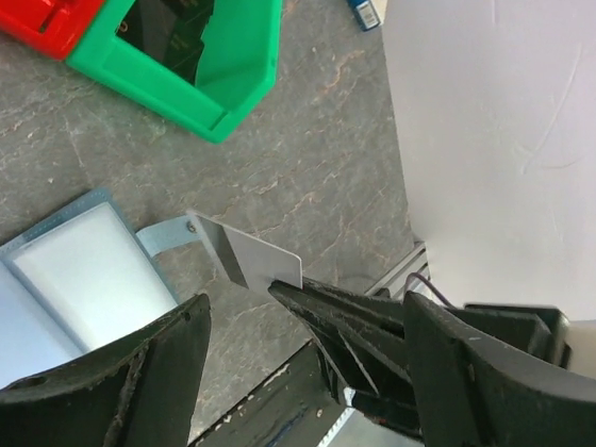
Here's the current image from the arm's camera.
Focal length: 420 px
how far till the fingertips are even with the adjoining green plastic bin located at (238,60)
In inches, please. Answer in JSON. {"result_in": 9.3}
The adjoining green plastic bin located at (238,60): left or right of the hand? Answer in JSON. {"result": "left"}
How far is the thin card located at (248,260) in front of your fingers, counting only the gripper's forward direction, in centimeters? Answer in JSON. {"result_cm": 5.2}
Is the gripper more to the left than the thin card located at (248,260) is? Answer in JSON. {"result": false}
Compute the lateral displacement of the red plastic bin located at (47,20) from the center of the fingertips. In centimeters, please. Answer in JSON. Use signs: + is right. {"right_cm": -13.5}
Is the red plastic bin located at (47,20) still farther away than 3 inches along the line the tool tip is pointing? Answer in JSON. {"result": true}
